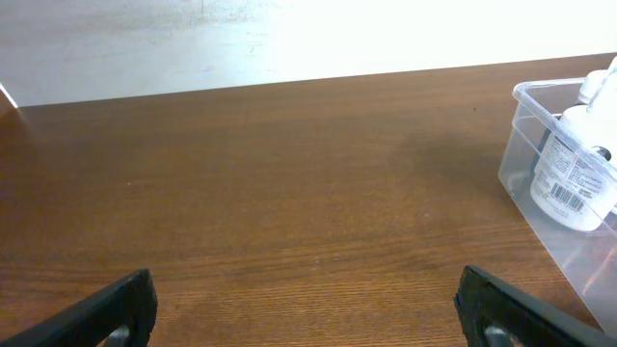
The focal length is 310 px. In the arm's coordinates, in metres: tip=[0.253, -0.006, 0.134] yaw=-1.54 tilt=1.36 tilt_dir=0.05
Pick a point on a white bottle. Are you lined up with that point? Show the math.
White bottle: at (569, 178)
Where the gripper would land, going straight down: below the image
Offset right in the image: about 0.193 m
Offset up in the image: about 0.131 m
Image right, in the arm's axes = (cos(yaw), sin(yaw)) = (cos(-1.54), sin(-1.54)) = (0.031, -1.000)
Image up, in the arm's axes = (-sin(yaw), cos(yaw)) = (1.000, 0.031)
Move = offset right * image right + offset up * image up = 0.193 * (0.031, -1.000) + 0.131 * (1.000, 0.031) = (0.137, -0.189) m
Target = tip + move = (0.253, -0.006) + (0.137, -0.189) = (0.390, -0.195) m
Length of the move = sqrt(0.137^2 + (-0.189)^2) = 0.233 m
Lined up (within 0.02 m)? 0.233 >= 0.02, so no
